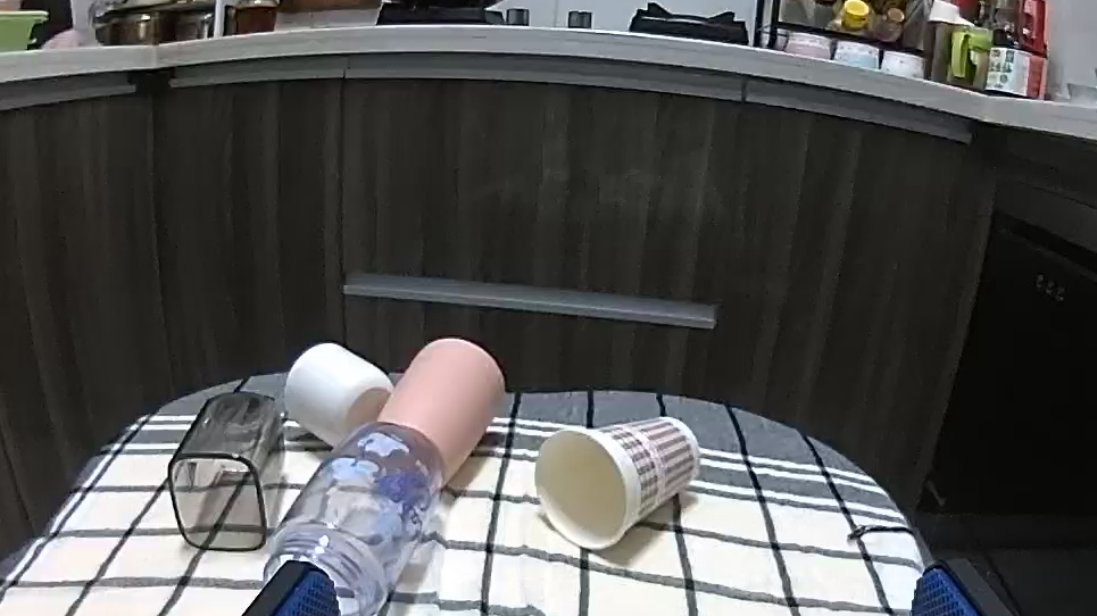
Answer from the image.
<question>If the wrist camera rolled 180 degrees about its lens axis, on which side of the white cup near (333, 386) would the paper cup near (614, 482) appear, left or right?
(a) right
(b) left</question>
<answer>(b)</answer>
<question>Reading the photo left to right like a line of English text, do you come to the white cup near (333, 386) before or after the photo's centre?
(a) before
(b) after</question>
<answer>(a)</answer>
<question>If you slide a sheet of paper down over the printed photo from its top edge, which of the paper cup near (614, 482) or the white cup near (333, 386) gets hidden first?
(a) the white cup
(b) the paper cup</question>
<answer>(a)</answer>
